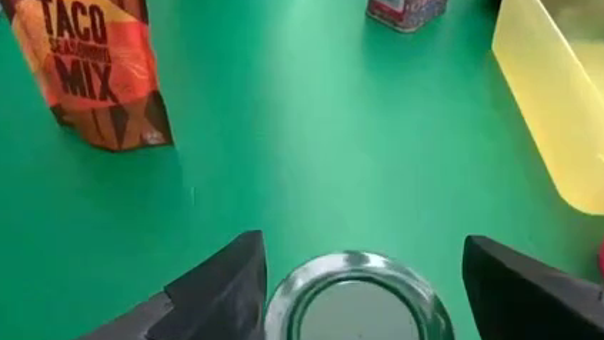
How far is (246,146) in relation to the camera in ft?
0.930

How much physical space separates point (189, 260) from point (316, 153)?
98 mm

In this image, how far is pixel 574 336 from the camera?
6.5 cm

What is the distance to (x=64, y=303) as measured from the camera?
21.8 cm

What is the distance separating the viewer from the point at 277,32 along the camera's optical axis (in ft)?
1.187

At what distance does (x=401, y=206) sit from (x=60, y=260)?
17.8 centimetres

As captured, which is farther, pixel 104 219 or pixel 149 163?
pixel 149 163

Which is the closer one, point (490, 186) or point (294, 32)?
point (490, 186)

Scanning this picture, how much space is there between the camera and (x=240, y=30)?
1.184 ft

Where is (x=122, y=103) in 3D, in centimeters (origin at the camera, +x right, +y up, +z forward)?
(-9.5, 3.5, 24.9)

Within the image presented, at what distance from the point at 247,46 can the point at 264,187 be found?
133 mm

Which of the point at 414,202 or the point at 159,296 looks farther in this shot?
the point at 414,202

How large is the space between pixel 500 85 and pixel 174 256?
25.3 cm

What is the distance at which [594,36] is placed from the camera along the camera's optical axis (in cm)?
36.6

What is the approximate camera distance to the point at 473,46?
361 millimetres

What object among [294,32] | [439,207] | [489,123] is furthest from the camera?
[294,32]

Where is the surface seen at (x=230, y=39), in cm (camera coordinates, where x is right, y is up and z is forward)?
(-5.3, 9.8, 35.2)

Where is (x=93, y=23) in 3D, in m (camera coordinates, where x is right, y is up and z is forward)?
(-0.098, 0.069, 0.222)

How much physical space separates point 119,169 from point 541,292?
24.4 centimetres

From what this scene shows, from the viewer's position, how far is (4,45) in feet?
1.102

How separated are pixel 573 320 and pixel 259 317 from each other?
0.057 m

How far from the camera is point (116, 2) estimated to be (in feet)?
0.695

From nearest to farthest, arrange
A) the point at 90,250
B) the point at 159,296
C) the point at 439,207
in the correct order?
the point at 159,296 < the point at 90,250 < the point at 439,207
